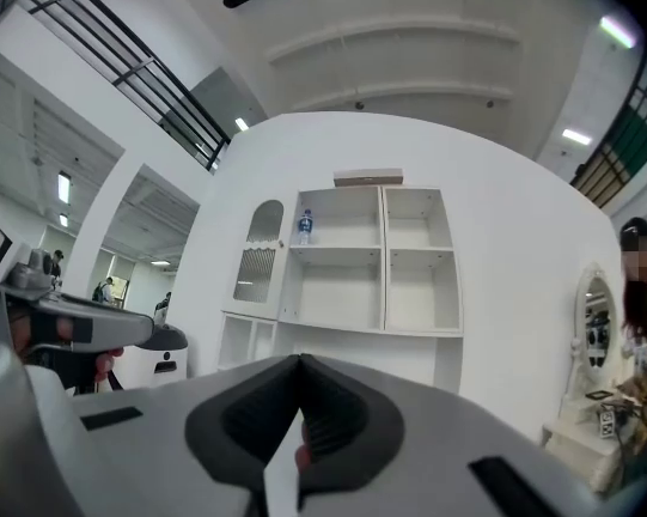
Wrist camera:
[request] Looking at this photo, what's the depth of point (455, 287)?
[reply] Its depth is about 607 mm.
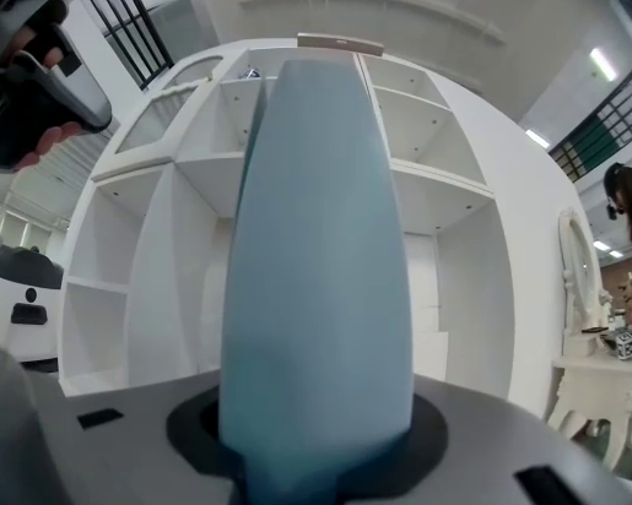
[request] Looking at this photo, what's the depth of point (150, 242)?
[reply] Its depth is about 254 mm.
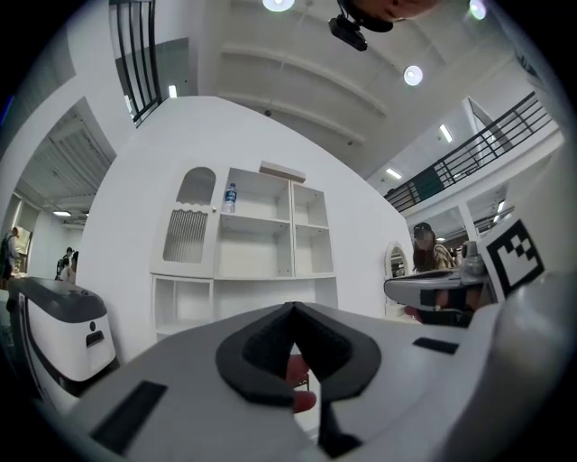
[request] Looking at this photo, what's the depth of point (383, 170)?
[reply] Its depth is about 4165 mm.
